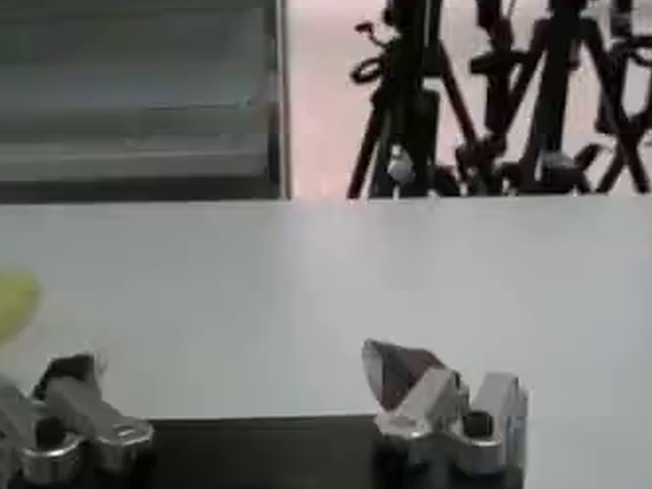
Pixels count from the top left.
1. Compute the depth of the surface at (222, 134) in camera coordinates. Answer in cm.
111.1cm.
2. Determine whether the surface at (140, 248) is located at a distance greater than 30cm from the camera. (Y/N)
Y.
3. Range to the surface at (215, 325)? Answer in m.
0.371m.
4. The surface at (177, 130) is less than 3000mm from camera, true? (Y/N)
Y.
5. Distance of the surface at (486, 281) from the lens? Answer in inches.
18.5in.
